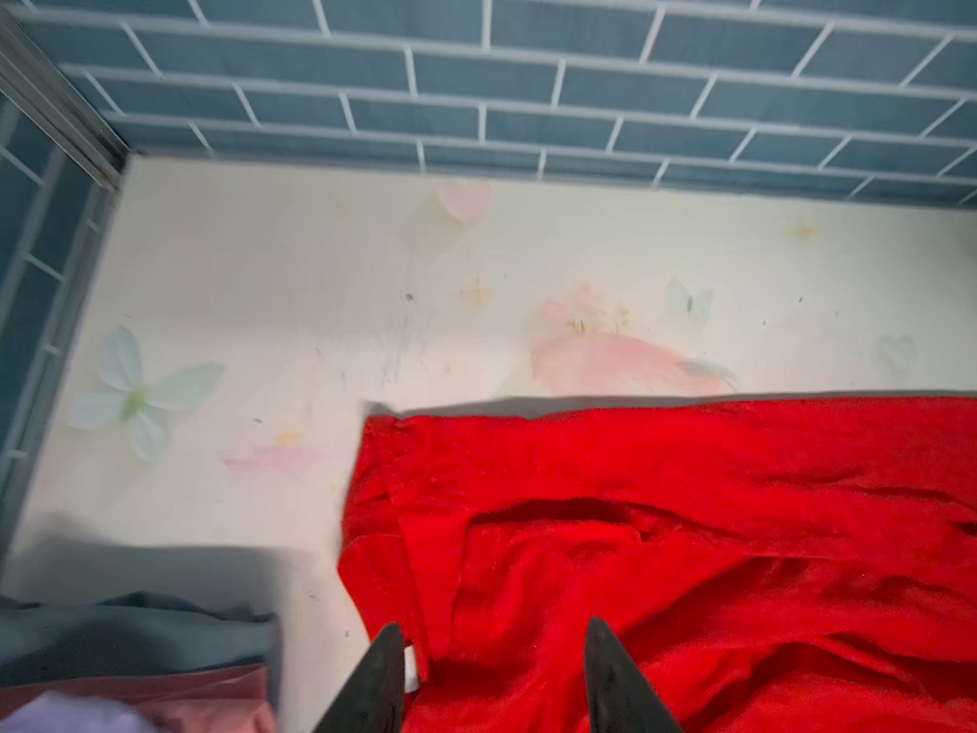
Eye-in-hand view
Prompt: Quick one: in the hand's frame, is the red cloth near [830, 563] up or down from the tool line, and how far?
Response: down 7.1 in

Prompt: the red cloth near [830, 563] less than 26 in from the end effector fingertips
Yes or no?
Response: yes

